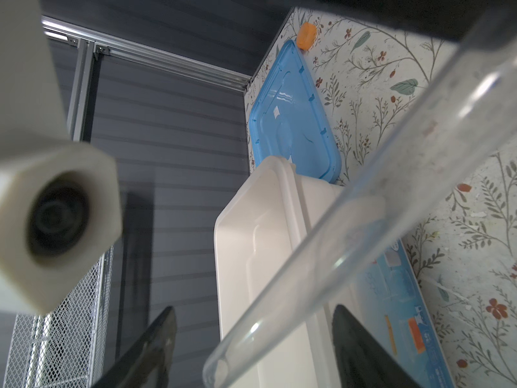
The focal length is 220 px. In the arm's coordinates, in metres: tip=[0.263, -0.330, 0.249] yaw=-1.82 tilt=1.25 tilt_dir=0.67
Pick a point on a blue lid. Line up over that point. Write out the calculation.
Blue lid: at (288, 123)
Where the gripper would land: (502, 273)
Gap right in the image ≈ -0.290 m
Gap up in the image ≈ 0.250 m
Image right, in the arm's axes = (cos(yaw), sin(yaw)) = (cos(-1.82), sin(-1.82)) = (-0.247, -0.969)
Image up, in the arm's axes = (-sin(yaw), cos(yaw)) = (0.969, -0.247)
Move = gap right * image right + gap up * image up = -0.290 * (-0.247, -0.969) + 0.250 * (0.969, -0.247) = (0.314, 0.219) m
Target = tip + move = (0.263, -0.330) + (0.314, 0.219) = (0.577, -0.111) m
Distance to move = sqrt(0.314^2 + 0.219^2) = 0.383 m
Lined up already (within 0.02 m)? 0.383 >= 0.02, so no
